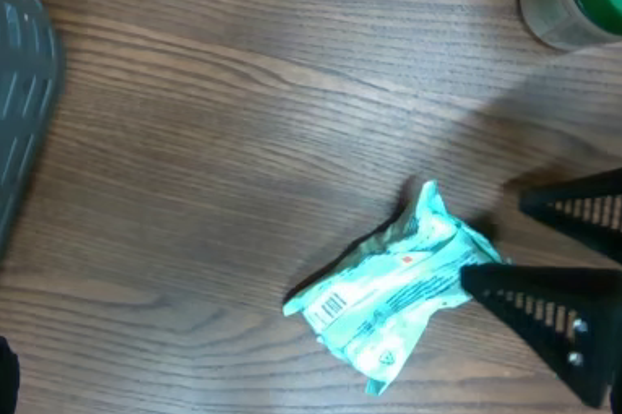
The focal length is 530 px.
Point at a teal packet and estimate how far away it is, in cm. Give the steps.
Pixel: (369, 306)
Opposite edges: (329, 352), (460, 221)
Span in the image = √((460 − 329)² + (352 − 221)²) = 185 px
Physical span ≈ 11.3 cm
Depth = focal length × physical span / span in the image = 530 × 11.3 / 185 = 32.4 cm
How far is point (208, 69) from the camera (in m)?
0.324
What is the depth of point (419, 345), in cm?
34.7
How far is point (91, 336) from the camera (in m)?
0.345
